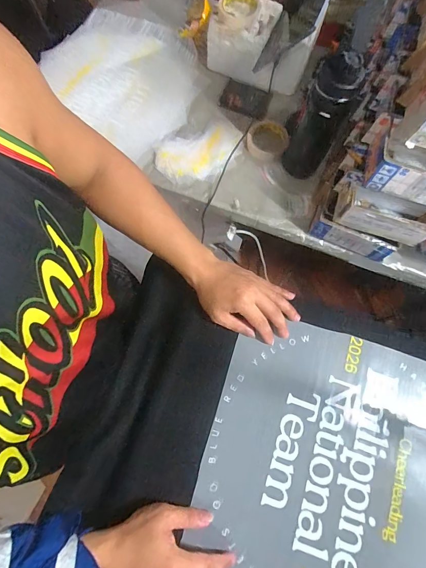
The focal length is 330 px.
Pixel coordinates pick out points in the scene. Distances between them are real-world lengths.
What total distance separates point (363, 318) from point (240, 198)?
45.8 centimetres

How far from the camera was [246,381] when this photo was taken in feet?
1.583

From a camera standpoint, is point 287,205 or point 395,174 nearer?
point 395,174

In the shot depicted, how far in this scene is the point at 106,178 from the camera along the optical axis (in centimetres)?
38.9

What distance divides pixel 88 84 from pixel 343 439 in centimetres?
85.9

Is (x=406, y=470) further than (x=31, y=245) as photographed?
Yes

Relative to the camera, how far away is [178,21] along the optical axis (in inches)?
31.89

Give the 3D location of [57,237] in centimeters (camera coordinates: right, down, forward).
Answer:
(-12.0, -3.7, 24.9)

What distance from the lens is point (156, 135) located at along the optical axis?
72.8 cm

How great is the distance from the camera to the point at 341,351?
19.53 inches

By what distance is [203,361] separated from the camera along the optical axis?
1.606 feet

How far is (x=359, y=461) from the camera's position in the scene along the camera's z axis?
1.513ft

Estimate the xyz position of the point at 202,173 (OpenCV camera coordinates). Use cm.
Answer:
(-2.4, -24.7, 70.5)

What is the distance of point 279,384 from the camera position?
18.95 inches

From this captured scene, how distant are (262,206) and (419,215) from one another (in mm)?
296

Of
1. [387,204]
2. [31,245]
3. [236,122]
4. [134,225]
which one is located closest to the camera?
[31,245]

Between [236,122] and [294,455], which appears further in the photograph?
[236,122]

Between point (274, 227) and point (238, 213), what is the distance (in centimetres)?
8.6

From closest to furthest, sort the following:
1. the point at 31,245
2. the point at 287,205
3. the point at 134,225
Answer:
the point at 31,245 → the point at 134,225 → the point at 287,205

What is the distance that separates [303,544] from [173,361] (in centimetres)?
27.7

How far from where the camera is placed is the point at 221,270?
47.6 centimetres

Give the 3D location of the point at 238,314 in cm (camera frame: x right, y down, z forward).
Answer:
(3.6, 4.2, 47.5)

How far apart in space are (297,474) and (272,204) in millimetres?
496
